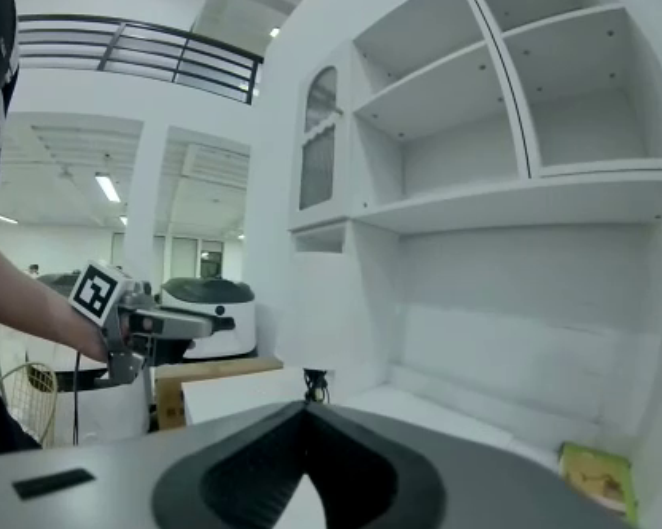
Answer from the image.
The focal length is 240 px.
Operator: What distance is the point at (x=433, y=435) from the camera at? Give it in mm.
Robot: Close to 68 millimetres.
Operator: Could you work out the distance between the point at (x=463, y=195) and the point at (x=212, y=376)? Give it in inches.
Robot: Close to 35.7 inches.
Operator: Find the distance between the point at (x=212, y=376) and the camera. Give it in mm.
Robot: Roughly 741 millimetres from the viewpoint.
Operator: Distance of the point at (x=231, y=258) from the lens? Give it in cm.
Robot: 348.8 centimetres or so.
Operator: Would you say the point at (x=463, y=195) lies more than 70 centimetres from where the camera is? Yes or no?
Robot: No.
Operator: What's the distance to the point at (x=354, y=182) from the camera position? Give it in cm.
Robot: It's roughly 63.3 centimetres from the lens.
